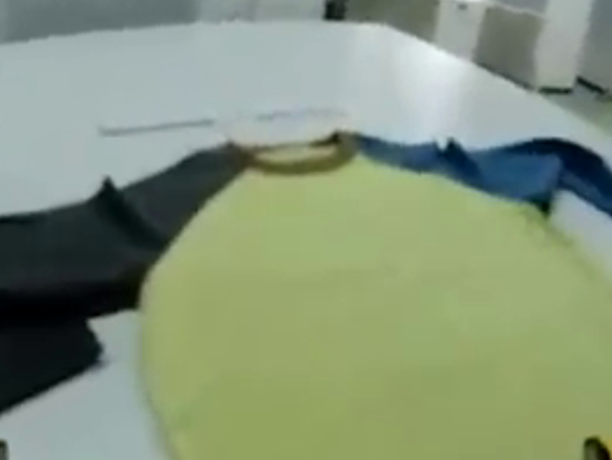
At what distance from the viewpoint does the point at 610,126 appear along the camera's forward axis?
11.107 feet

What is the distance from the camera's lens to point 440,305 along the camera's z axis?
0.306 meters

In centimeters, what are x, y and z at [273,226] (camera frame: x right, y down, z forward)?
(-2.4, -0.3, 36.1)

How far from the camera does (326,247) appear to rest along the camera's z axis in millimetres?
345

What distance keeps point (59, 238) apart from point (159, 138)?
8.14 inches

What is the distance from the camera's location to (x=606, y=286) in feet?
1.113

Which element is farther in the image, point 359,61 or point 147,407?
point 359,61

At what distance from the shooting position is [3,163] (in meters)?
0.422

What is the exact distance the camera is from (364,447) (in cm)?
21.6

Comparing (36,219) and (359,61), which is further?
(359,61)

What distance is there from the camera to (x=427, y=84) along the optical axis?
0.764 metres

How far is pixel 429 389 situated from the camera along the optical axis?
248mm

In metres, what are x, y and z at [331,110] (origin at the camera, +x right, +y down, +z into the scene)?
(0.032, -0.149, 0.605)

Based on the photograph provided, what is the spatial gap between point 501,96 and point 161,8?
0.774 m

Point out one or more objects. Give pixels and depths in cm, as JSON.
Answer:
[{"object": "shirt", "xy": [401, 342], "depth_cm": 27.6}]

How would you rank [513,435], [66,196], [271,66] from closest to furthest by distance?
[513,435], [66,196], [271,66]

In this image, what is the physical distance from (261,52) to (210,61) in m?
0.113

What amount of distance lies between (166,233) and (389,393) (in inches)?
7.53
